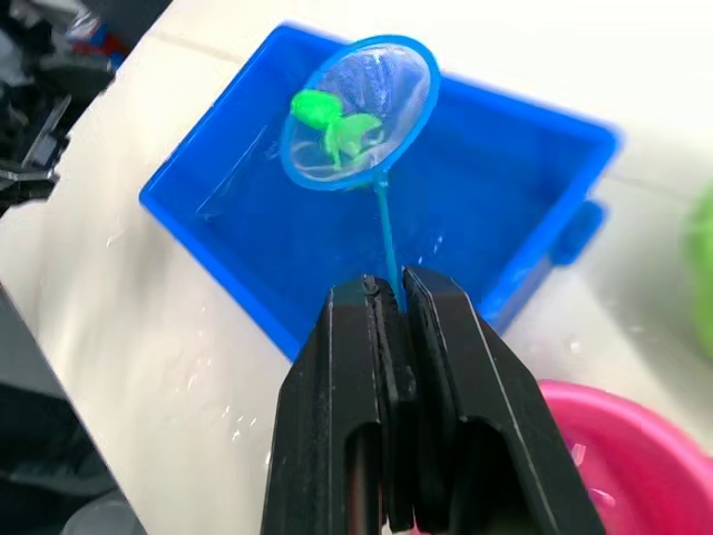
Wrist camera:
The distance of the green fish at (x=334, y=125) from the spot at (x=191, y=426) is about 280 millimeters.
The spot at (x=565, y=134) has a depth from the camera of 245 millimeters.
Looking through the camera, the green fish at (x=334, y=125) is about 182 millimeters away.
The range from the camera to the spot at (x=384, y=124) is 177 millimeters.
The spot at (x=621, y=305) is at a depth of 255 millimeters.
